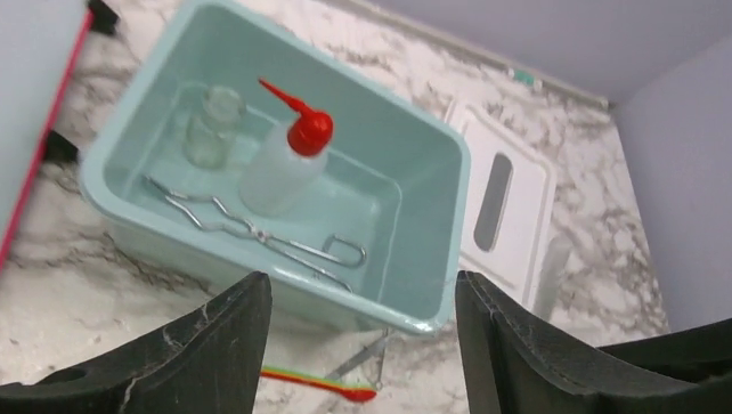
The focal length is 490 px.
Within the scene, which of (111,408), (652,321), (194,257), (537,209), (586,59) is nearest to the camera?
(111,408)

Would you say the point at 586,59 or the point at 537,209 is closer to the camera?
the point at 537,209

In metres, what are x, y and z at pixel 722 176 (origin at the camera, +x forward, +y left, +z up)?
(0.791, -0.596, 0.052)

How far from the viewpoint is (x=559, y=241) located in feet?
2.415

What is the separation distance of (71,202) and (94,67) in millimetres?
143

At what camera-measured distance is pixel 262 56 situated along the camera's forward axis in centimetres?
44.8

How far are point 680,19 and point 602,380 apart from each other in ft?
3.044

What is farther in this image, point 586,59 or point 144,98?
point 586,59

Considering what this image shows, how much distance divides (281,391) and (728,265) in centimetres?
73.3

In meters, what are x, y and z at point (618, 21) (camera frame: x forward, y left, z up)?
(0.786, -0.411, 0.302)

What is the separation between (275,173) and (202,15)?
142 mm

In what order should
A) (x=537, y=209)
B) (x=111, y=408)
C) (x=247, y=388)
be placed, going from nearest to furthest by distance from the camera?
1. (x=111, y=408)
2. (x=247, y=388)
3. (x=537, y=209)

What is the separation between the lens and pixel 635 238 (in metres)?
0.836

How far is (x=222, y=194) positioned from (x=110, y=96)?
142 millimetres

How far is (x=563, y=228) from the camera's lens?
751mm

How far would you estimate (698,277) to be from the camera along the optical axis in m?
0.799

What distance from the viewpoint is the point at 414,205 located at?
0.530m

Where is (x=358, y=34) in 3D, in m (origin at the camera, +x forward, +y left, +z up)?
(0.694, 0.009, 0.239)

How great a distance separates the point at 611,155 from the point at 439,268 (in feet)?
2.071

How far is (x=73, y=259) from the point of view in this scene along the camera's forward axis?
424 millimetres

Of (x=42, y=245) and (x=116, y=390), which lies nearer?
(x=116, y=390)

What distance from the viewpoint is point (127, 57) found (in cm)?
51.6

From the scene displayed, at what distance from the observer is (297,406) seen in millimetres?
464
